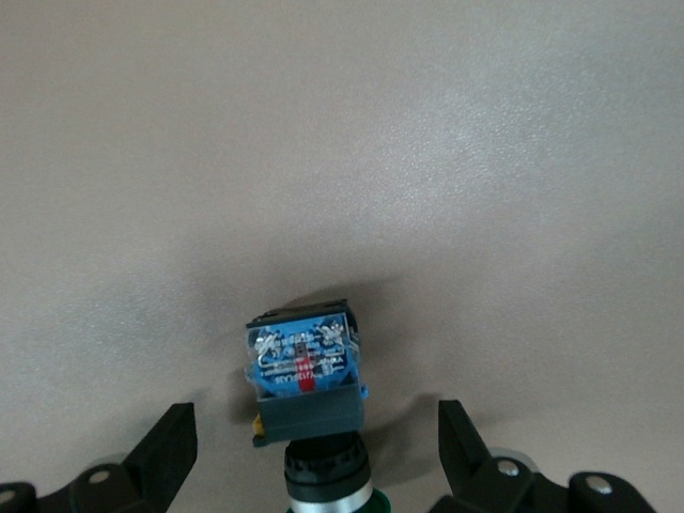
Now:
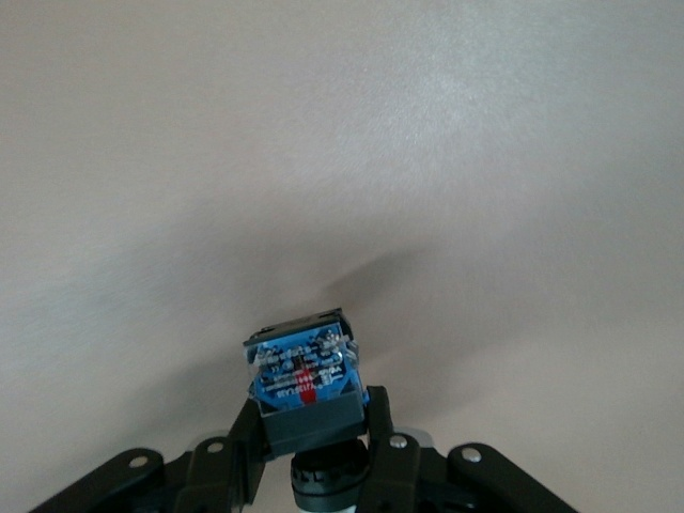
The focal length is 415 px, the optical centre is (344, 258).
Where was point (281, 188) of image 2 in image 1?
[256, 213]
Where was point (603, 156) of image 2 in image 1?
[635, 187]
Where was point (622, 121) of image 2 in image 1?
[658, 146]
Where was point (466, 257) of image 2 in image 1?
[470, 300]
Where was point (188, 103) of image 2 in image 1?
[157, 115]
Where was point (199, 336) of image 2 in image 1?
[154, 380]
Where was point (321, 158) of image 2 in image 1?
[302, 180]
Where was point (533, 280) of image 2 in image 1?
[552, 332]
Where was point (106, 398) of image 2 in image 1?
[43, 449]
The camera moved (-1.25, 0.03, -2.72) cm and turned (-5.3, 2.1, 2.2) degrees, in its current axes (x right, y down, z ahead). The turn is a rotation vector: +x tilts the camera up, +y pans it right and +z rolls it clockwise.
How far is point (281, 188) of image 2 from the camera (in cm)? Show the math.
In image 1: (256, 213)
Lens distortion: small
Corrected for the turn = (256, 213) rotated by (5.3, -2.1, -2.2) degrees = (236, 177)
Disparity in x = 236 − 281 = -45 px
Pixels from centre = 236 − 344 = -108 px
Depth = (focal length × move right − pixels from centre × move ahead) ÷ disparity = (415 × (-1.25) − (-108) × (-2.72)) ÷ (-45) = (-518.75 − 293.76) ÷ (-45) = -812.51 ÷ (-45) = 18.1 cm
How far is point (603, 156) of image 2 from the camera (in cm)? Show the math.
In image 1: (635, 187)
Lens distortion: small
Corrected for the turn = (635, 187) rotated by (5.3, -2.1, -2.2) degrees = (615, 138)
Disparity in y = 138 − 156 = -18 px
Pixels from centre = 138 − 258 = -120 px
Depth = (focal length × move down − pixels from centre × move ahead) ÷ disparity = (415 × 0.03 − (-120) × (-2.72)) ÷ (-18) = (12.45 − 326.4) ÷ (-18) = -313.95 ÷ (-18) = 17.4 cm
